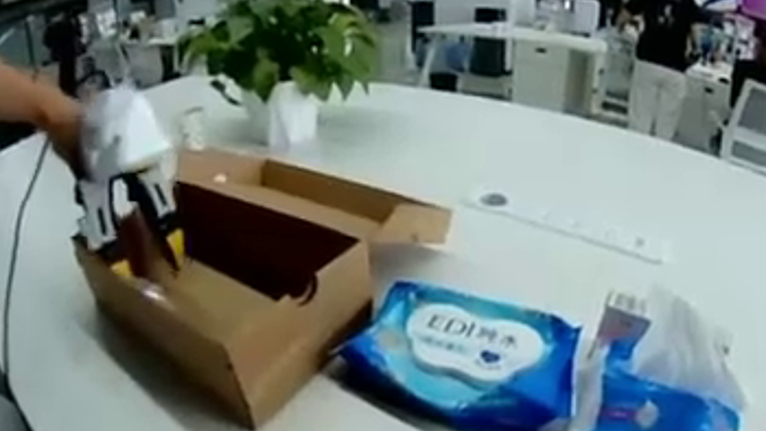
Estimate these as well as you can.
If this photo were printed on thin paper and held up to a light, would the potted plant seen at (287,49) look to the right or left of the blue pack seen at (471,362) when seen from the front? Left
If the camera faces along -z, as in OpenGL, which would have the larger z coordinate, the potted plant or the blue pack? The blue pack
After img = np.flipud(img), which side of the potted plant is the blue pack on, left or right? Right
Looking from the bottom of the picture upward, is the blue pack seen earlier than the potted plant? Yes
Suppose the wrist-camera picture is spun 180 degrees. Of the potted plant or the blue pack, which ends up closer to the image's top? The blue pack
